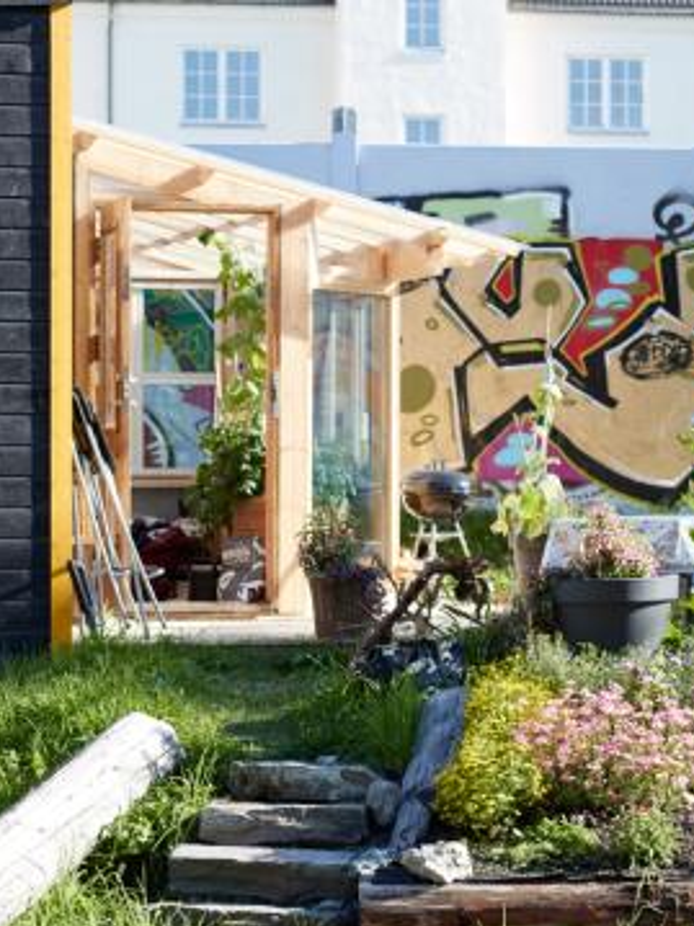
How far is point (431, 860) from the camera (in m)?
7.469
